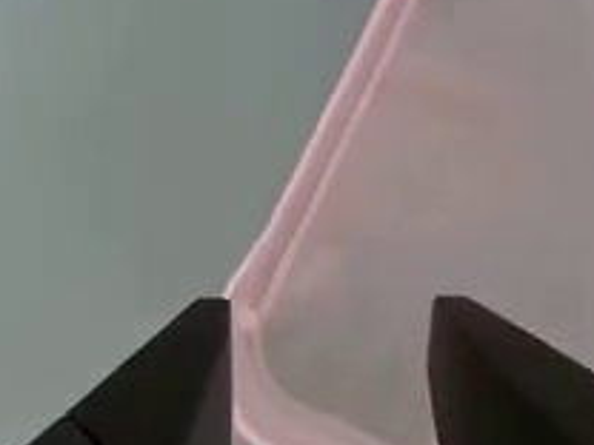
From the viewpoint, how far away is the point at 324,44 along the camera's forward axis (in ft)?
0.90

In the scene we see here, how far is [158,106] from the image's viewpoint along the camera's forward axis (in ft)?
0.88

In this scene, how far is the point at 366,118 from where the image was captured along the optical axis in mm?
272

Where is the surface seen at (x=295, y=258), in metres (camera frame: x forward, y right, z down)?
(0.264, -0.001, 0.010)

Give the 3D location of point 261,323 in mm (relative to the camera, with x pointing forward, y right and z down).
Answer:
(261, -10, 28)

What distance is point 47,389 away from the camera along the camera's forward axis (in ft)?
0.83

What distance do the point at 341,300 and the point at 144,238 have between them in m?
0.06

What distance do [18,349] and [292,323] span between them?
0.251 ft

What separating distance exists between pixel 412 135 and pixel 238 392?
9.0 cm

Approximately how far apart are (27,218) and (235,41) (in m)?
0.08

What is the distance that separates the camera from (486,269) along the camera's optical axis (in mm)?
269

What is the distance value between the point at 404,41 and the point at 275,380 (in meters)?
0.11

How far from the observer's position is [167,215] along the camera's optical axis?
0.863ft

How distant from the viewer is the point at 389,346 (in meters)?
0.26

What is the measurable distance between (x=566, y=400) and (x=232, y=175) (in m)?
0.20

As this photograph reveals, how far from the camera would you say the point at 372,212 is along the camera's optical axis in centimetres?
26.8

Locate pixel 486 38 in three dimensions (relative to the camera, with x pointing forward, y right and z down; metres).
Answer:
(0.279, 0.057, -0.056)

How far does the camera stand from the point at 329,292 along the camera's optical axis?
0.26 m
